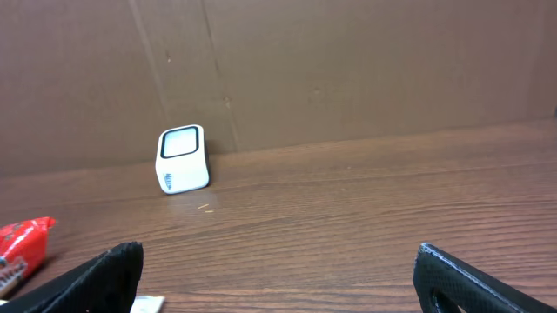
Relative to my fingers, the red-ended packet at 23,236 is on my left.
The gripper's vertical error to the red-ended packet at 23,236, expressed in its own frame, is 0.17m down.
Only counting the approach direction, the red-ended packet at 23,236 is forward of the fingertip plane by 0.21m.
